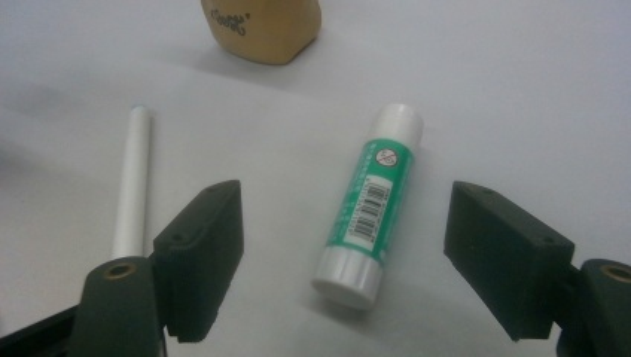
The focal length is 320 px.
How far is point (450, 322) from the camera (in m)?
0.13
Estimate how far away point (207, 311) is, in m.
0.07
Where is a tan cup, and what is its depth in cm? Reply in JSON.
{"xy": [264, 29], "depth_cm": 20.8}
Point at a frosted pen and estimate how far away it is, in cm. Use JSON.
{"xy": [133, 198], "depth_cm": 16.5}
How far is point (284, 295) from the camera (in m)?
0.14
